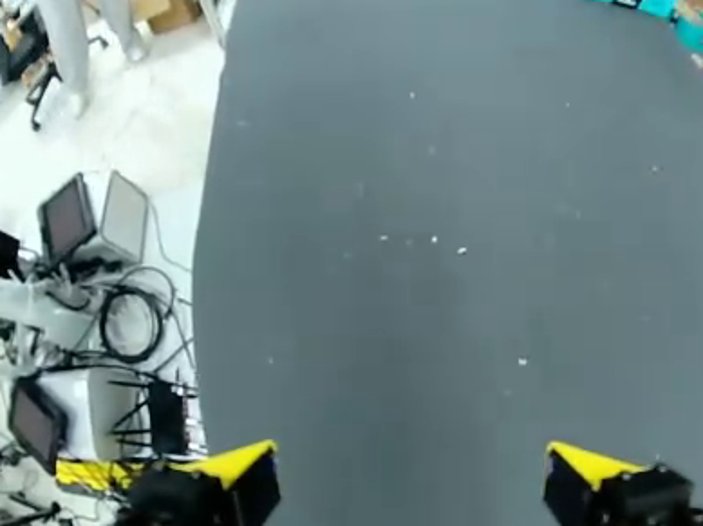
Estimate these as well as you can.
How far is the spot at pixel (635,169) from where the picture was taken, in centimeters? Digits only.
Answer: 29.6
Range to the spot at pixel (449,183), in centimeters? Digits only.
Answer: 30.3
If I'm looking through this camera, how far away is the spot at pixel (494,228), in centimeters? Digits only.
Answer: 28.7
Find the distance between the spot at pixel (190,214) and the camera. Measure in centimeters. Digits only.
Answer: 105.9
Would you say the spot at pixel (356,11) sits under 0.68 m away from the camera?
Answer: yes
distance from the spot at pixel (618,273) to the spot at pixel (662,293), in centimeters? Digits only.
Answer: 5.4
